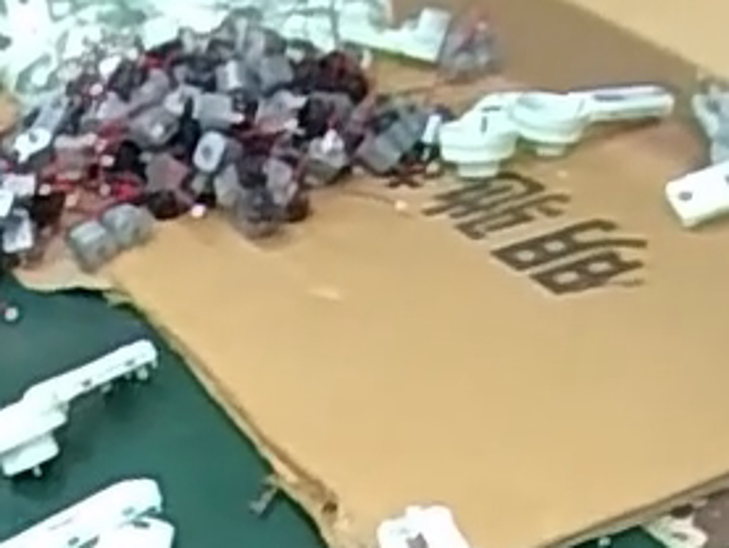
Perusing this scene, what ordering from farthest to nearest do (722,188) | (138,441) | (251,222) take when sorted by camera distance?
1. (251,222)
2. (722,188)
3. (138,441)

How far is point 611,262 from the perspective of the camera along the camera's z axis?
0.711 meters

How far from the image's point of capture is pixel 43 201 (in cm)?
84.5

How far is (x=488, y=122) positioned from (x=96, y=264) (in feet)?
0.711

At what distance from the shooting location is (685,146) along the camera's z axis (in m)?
0.813

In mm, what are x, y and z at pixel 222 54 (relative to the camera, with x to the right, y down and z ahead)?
(-74, -115, 823)

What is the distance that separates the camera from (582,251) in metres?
0.722

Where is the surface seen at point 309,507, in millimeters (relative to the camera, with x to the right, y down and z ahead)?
(-20, 85, 564)

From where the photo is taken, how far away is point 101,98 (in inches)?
33.03

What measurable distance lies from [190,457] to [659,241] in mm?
244

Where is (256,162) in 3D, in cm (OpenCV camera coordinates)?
(-5.5, -5.7, 79.6)

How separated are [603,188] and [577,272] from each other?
81 mm

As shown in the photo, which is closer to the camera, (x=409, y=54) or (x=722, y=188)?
(x=722, y=188)

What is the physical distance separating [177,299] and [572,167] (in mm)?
214

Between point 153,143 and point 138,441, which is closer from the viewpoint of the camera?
point 138,441

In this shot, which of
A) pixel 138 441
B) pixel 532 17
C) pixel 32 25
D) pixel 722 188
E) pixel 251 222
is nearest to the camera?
pixel 138 441

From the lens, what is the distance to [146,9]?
3.395 ft

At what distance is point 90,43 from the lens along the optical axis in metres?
0.928

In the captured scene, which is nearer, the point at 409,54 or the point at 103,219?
the point at 103,219

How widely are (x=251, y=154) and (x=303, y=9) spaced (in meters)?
0.220

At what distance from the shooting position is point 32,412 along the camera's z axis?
62.8 cm

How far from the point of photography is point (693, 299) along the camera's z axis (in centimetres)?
66.8

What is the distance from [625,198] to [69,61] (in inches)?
14.05
